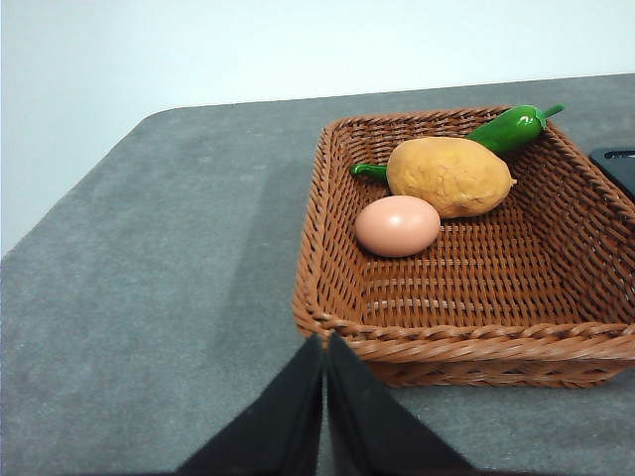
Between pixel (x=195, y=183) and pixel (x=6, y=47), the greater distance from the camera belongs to pixel (x=6, y=47).
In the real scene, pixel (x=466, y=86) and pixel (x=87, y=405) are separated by 0.65 meters, point to point.
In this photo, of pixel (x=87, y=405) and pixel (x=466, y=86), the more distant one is pixel (x=466, y=86).
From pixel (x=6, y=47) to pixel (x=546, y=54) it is 0.81 meters.
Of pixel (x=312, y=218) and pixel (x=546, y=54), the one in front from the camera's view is pixel (x=312, y=218).
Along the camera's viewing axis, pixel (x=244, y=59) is 0.69 meters out.
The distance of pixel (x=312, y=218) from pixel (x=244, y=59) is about 0.50 meters.
